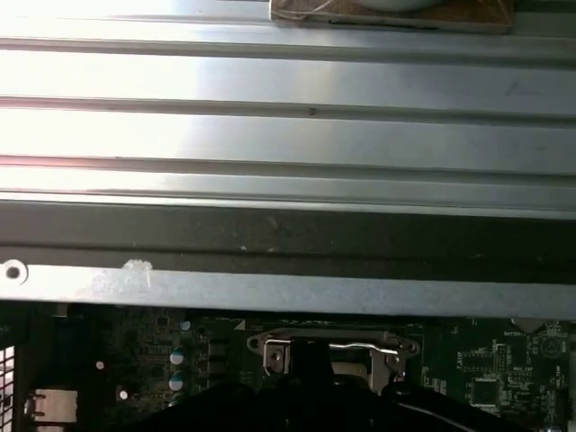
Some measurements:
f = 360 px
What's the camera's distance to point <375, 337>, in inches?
8 inches or so.
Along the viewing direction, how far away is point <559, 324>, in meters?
Close to 0.21 meters.
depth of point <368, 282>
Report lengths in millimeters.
Approximately 65 millimeters.
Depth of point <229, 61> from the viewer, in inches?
The camera is 9 inches from point <229, 61>.
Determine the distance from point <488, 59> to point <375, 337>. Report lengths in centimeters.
Approximately 20 centimeters.
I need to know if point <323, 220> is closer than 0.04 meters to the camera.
no
